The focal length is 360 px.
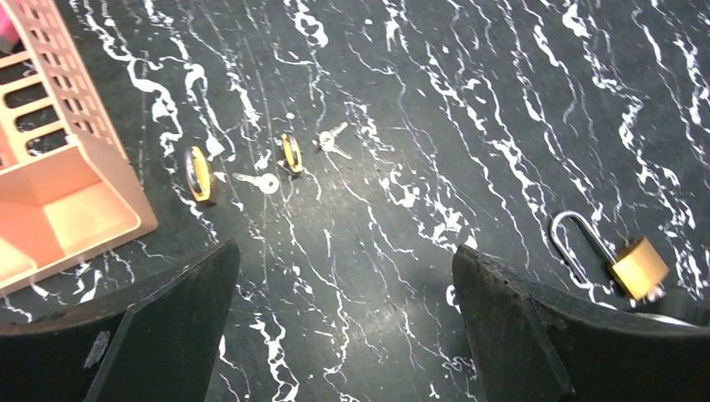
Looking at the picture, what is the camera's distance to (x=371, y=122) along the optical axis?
1.242 ft

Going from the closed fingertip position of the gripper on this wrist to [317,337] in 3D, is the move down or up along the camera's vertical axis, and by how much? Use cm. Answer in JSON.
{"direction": "down", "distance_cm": 11.1}

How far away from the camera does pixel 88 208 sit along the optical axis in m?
0.32

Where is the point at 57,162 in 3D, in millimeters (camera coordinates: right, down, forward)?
(-211, -31, 259)

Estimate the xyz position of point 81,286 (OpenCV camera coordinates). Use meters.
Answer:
(-0.238, 0.073, 0.320)

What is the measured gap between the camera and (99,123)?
0.32 meters

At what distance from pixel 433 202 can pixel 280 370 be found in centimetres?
22.4

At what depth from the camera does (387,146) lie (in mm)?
379

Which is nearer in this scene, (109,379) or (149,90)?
(109,379)

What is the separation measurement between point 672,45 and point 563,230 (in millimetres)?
289

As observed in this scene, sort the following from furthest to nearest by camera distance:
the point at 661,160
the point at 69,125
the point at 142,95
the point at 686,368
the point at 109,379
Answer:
the point at 661,160 → the point at 142,95 → the point at 69,125 → the point at 109,379 → the point at 686,368

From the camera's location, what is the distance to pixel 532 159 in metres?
0.41

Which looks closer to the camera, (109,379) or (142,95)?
(109,379)

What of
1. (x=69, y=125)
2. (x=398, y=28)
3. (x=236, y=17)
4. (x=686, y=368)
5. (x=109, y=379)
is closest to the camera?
(x=686, y=368)

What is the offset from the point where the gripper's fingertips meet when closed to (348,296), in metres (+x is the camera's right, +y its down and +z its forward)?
(0.003, 0.073, 0.208)

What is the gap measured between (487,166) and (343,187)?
161mm

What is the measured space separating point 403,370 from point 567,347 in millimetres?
320

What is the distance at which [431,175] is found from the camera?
38.4 centimetres

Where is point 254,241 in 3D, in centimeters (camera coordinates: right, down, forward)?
(-9.0, 3.6, 34.8)

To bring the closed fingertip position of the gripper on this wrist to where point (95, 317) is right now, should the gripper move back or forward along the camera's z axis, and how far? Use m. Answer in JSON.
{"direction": "back", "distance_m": 0.079}

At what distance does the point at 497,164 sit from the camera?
397mm

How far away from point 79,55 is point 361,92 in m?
0.27

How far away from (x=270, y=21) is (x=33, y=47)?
20.1cm

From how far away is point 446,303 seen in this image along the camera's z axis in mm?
373

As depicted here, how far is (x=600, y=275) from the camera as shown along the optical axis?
40.6 centimetres

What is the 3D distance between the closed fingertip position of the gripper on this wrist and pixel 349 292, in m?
0.22
